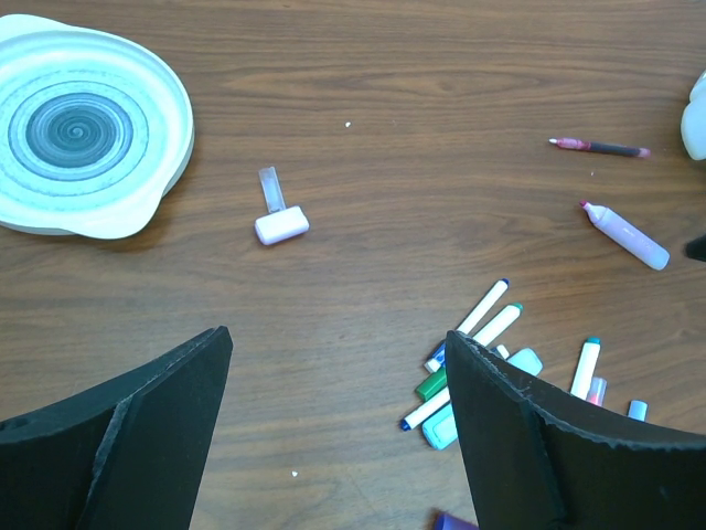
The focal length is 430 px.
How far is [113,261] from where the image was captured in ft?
1.09

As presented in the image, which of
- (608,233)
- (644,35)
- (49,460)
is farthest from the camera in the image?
(644,35)

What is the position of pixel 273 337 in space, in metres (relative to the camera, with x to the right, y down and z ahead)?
(-0.069, 0.054, 0.339)

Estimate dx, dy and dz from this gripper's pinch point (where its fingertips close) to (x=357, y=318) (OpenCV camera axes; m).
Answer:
(0.006, 0.017, 0.209)

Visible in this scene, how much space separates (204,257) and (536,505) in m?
0.32

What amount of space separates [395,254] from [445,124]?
6.20 inches

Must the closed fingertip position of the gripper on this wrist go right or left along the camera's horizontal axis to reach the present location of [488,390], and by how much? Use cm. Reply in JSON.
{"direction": "right", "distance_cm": 3.8}

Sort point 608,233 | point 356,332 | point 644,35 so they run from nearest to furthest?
point 356,332
point 608,233
point 644,35

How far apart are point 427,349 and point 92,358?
0.26m

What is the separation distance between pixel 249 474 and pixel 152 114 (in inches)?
11.93

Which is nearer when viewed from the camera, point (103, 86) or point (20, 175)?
point (20, 175)

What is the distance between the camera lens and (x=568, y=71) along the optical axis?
0.50 metres

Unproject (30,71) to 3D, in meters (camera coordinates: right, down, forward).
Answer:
(-0.274, -0.164, 0.354)

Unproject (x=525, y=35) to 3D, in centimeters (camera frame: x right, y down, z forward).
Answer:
(19.7, -27.6, 50.6)

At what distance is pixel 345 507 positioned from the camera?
311 mm

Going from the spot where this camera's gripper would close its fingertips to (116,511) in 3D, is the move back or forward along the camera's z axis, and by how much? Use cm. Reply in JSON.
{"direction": "back", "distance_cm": 7.0}

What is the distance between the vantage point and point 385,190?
15.79 inches

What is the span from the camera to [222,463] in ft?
1.00

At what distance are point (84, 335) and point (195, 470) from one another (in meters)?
0.25

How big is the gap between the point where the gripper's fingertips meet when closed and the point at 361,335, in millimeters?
207

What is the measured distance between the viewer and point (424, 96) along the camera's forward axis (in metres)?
0.45

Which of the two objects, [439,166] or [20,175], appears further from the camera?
[439,166]

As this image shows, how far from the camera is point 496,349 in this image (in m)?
0.36

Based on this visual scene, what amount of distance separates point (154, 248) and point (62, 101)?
5.92 inches

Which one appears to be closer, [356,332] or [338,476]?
[338,476]

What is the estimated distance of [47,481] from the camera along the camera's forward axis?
0.198 feet

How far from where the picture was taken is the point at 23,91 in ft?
1.15
